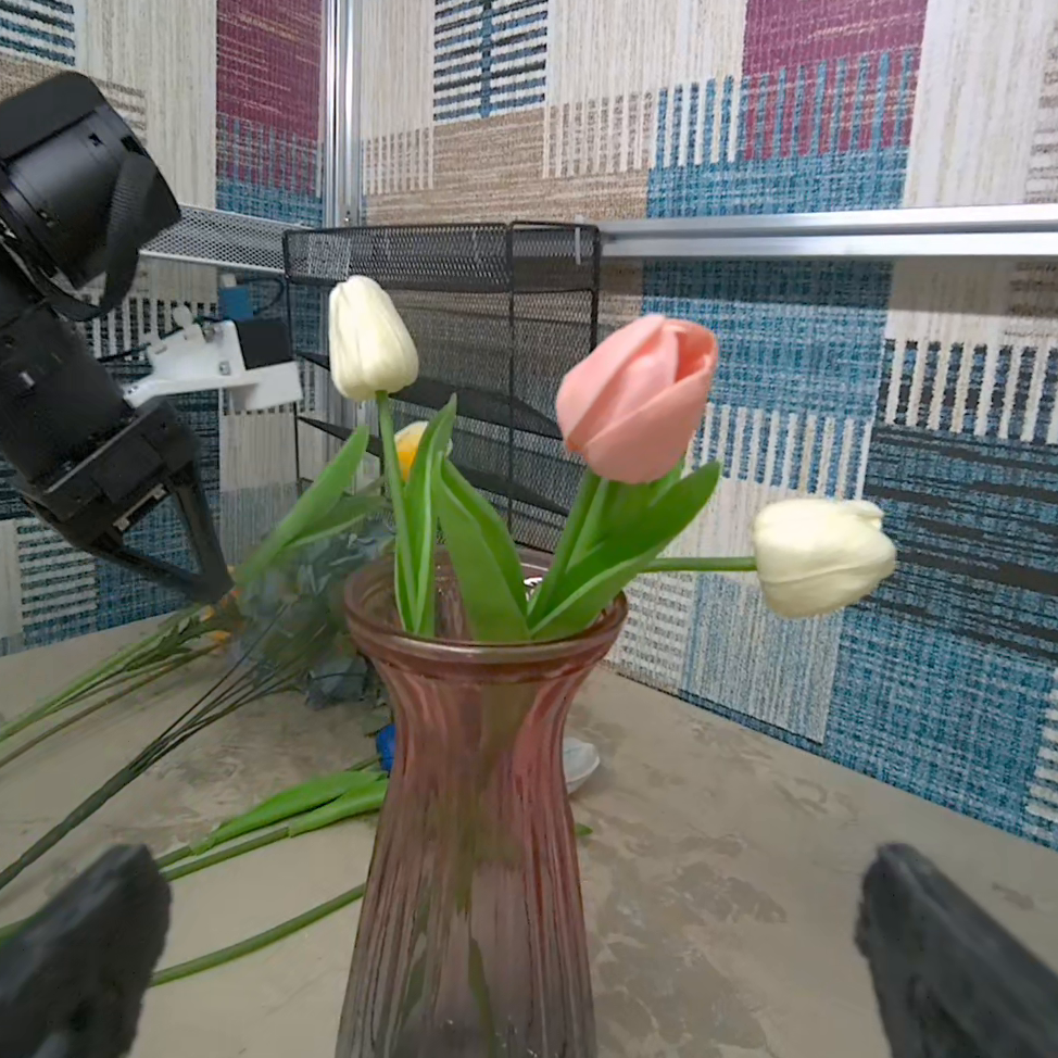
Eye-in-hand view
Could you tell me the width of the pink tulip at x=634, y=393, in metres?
0.035 metres
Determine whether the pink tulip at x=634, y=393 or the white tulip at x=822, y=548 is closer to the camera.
the pink tulip
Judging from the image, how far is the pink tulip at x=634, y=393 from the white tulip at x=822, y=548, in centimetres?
9.3 centimetres
